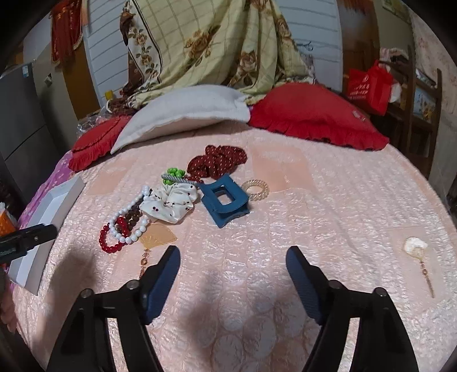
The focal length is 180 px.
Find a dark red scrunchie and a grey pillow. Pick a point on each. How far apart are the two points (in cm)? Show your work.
Dark red scrunchie: at (217, 162), depth ≈ 28.1 cm
Grey pillow: at (182, 111), depth ≈ 38.0 cm
Gap in the image plane ≈ 18.4 cm
Depth gap = 38.0 − 28.1 = 9.9 cm
Distance = √(gap in the image plane² + depth gap²) = √(18.4² + 9.9²) = 20.9 cm
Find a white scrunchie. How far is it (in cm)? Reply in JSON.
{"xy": [171, 203], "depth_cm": 22.7}
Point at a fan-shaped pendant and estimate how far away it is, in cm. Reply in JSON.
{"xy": [156, 239], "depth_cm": 21.7}
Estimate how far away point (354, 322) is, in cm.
10.8
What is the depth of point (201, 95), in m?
0.392
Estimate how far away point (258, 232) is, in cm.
20.6
